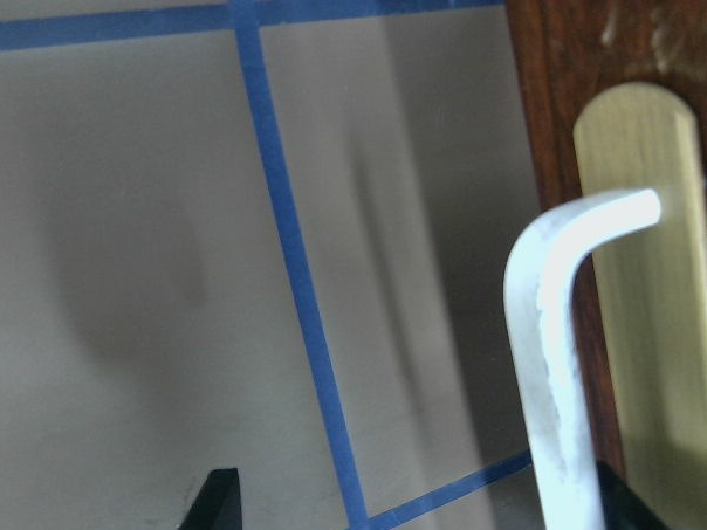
> Is the gripper more to the left than the brass plate at (667, 317) is? Reply YES or NO.
YES
> I'd like to know the vertical offset, gripper frame, from my fingers' line to the brass plate at (667, 317). Use a full sentence.
The TCP, moving up or down in the tool frame to center on the brass plate at (667, 317), needs to go 5.1 centimetres up.
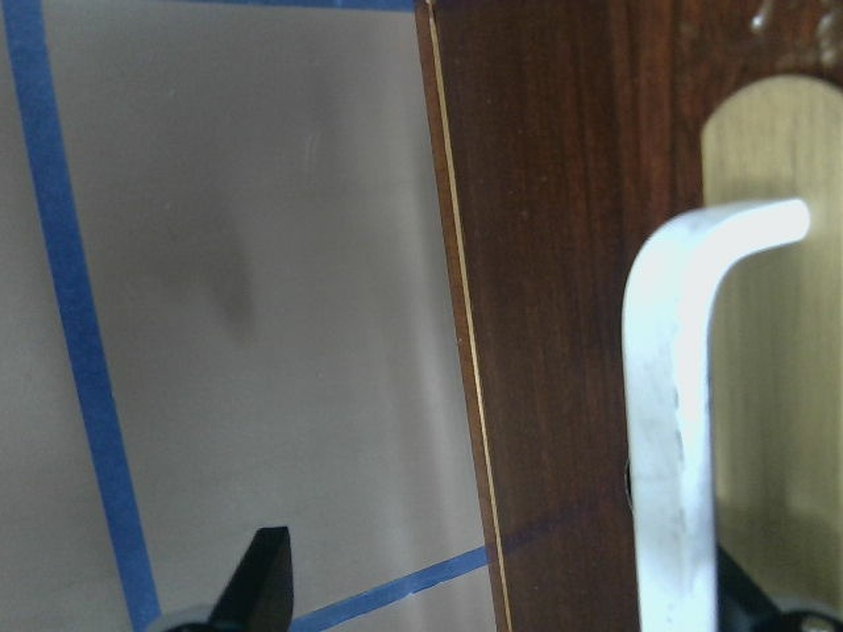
> Is the gripper more to the left than the white handle at (673, 394) is? Reply YES or NO.
YES
> I'd like to know the vertical offset, gripper frame, from my fingers' line to the white handle at (673, 394). Use a full sentence.
The TCP, moving up or down in the tool frame to center on the white handle at (673, 394), needs to go 4.8 centimetres up.
